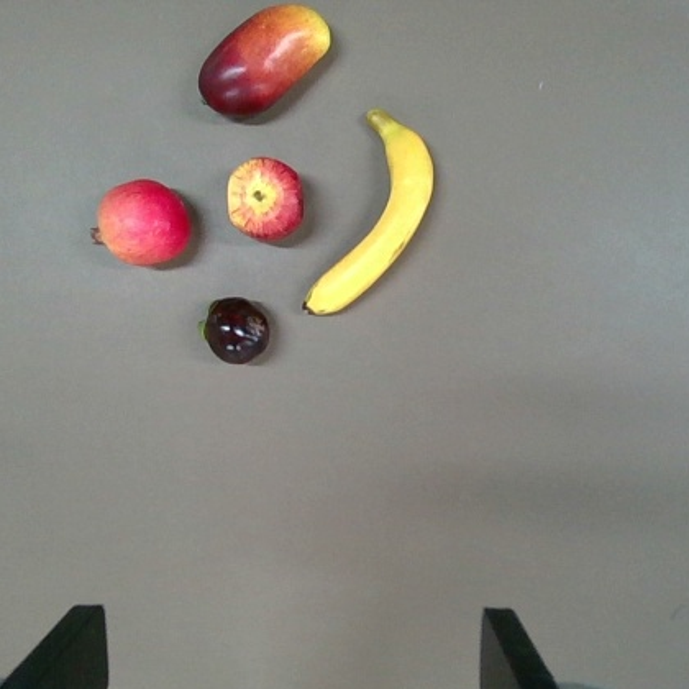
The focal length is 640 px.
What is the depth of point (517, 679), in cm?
11.8
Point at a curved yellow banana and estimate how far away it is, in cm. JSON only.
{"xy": [345, 282], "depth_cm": 57.0}
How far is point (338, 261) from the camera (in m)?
0.604
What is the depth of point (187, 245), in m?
0.609
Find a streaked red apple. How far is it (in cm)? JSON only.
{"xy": [264, 189], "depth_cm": 53.6}
